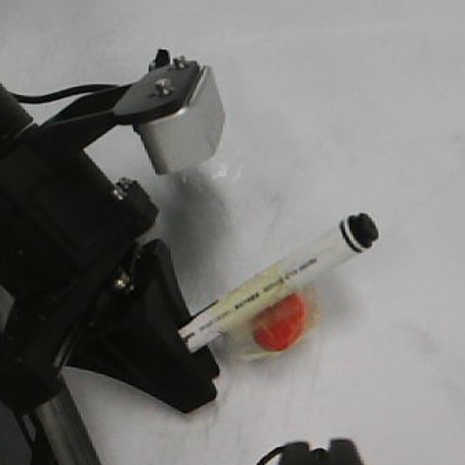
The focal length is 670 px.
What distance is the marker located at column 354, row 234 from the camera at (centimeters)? 29 centimeters
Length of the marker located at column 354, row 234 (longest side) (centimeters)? 10 centimeters
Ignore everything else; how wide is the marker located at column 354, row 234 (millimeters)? 15 millimeters
